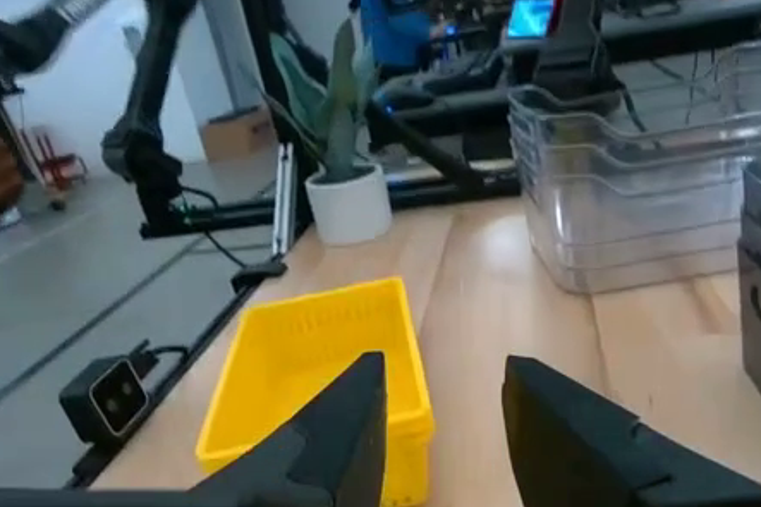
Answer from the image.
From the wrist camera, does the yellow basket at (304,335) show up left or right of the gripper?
left
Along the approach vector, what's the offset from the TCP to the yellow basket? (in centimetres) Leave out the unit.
26.9
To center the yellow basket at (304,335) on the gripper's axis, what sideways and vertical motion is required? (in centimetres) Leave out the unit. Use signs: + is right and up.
[-8.0, -12.6]
